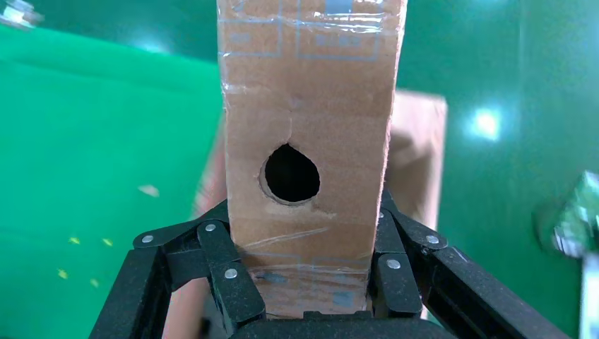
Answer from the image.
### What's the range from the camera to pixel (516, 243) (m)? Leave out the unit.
0.580

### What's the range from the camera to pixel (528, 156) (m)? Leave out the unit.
0.593

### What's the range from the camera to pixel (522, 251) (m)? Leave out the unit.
0.578

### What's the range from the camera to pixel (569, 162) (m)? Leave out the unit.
0.593

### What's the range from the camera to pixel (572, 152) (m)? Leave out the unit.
0.595

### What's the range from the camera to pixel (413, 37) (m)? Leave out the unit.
0.601

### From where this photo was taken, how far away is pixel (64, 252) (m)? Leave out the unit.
0.564

